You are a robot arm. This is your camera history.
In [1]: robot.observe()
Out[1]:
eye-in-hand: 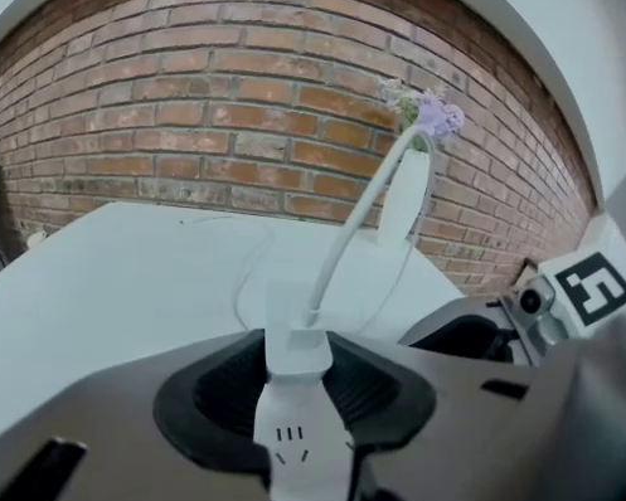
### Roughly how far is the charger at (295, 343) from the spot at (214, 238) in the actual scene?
That's roughly 28 centimeters.

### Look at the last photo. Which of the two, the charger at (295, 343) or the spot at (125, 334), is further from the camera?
It would be the spot at (125, 334).

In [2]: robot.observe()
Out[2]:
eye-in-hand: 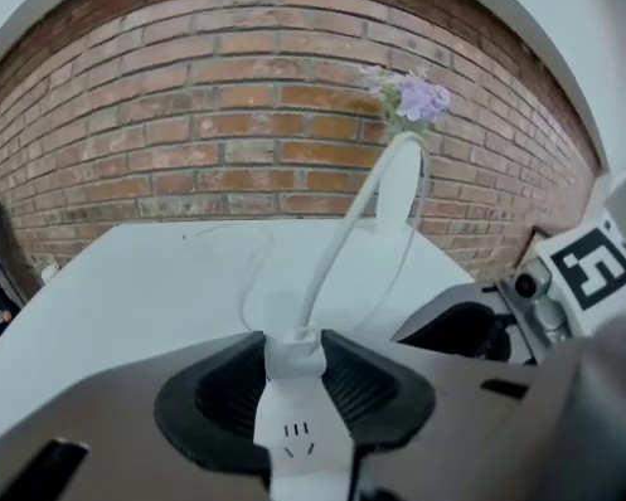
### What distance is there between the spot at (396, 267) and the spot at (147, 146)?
I get 58 centimeters.

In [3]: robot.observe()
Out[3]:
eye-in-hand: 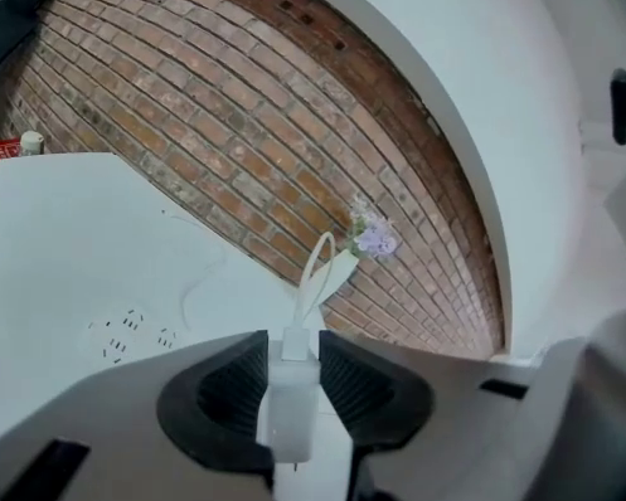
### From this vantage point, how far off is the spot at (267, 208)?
The camera is 50 centimeters from the spot at (267, 208).

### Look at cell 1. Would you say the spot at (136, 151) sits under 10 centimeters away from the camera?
no

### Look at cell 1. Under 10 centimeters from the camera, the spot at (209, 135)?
no

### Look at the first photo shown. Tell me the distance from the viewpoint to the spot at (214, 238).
Depth: 31 centimeters.

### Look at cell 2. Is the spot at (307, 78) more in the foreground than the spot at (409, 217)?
yes

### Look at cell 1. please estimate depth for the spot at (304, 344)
Roughly 10 centimeters from the viewpoint.

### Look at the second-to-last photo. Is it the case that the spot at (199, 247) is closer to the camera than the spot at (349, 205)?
yes

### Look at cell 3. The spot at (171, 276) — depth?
That's 27 centimeters.

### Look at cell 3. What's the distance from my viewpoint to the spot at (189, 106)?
It's roughly 35 centimeters from the lens.

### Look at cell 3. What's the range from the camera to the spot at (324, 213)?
54 centimeters from the camera.

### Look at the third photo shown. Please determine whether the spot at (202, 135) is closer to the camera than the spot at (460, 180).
yes

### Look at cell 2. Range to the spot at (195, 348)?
The spot at (195, 348) sits about 8 centimeters away.

